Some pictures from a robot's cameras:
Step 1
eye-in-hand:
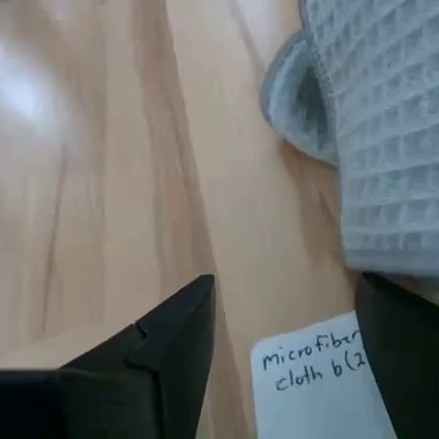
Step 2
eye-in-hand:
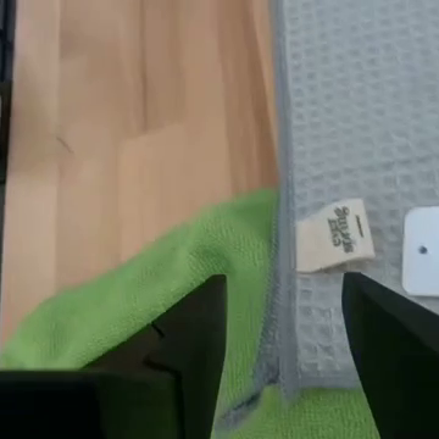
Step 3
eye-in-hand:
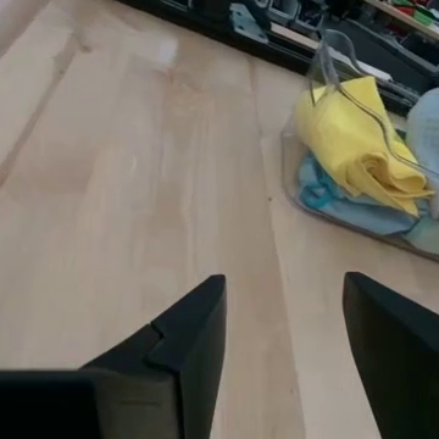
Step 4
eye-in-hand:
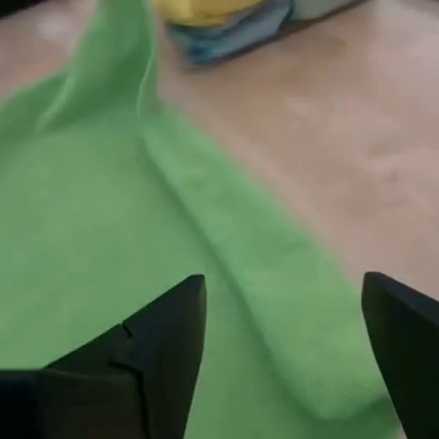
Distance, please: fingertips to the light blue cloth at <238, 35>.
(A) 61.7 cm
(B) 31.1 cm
(B) 31.1 cm
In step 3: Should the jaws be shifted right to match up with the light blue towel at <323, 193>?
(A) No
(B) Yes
(B) Yes
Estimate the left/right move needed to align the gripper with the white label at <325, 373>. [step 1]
1.3 cm right
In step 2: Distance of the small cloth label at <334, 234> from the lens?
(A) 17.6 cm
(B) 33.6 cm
(A) 17.6 cm
